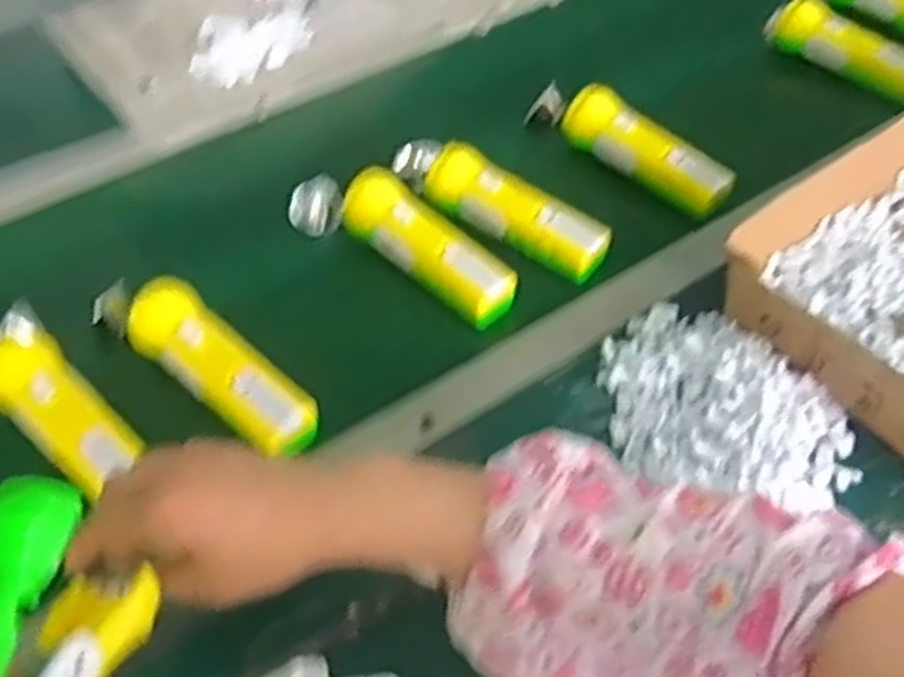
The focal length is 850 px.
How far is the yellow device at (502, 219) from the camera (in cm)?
73.6
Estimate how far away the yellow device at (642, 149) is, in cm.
79.1
